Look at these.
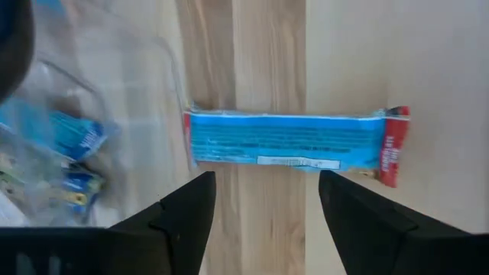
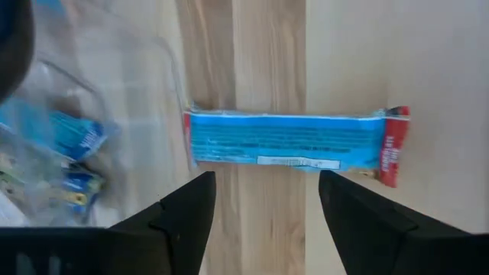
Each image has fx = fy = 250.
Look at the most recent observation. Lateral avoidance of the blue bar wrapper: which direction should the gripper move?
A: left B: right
B
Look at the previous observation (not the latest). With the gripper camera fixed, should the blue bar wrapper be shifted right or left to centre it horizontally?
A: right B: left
A
